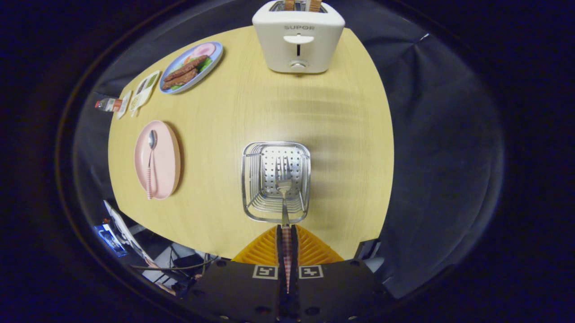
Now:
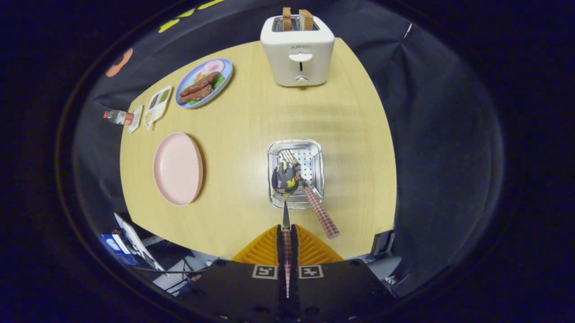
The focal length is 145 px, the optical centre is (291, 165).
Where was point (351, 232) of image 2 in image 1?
[337, 233]
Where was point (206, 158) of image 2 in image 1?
[184, 148]
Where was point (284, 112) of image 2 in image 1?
[273, 99]
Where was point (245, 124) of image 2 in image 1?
[228, 111]
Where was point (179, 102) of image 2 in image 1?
[163, 88]
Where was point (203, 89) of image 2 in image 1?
[187, 73]
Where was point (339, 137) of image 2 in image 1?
[333, 132]
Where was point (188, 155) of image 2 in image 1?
[166, 146]
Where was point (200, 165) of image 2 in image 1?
[177, 156]
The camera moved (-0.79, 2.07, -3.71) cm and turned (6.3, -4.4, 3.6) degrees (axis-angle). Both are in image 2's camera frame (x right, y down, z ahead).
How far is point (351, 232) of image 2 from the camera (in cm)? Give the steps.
In image 1: (337, 233)
Lens distortion: too large to triangulate
Estimated depth ≈ 28.5 cm
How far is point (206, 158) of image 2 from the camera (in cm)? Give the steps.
In image 1: (184, 148)
Lens distortion: too large to triangulate
Estimated depth ≈ 31.1 cm
